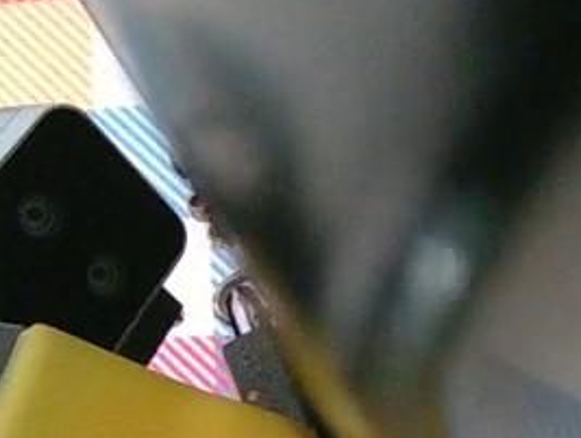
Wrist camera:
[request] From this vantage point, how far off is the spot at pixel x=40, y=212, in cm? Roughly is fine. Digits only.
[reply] 17
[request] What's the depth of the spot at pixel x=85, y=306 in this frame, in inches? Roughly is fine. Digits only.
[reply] 7
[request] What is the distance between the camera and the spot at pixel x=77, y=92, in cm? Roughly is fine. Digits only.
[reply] 68
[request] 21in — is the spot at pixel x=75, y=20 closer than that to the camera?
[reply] No.
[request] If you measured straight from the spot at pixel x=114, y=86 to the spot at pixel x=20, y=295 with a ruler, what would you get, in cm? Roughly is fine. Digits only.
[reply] 53
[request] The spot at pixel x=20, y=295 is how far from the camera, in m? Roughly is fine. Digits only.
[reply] 0.17
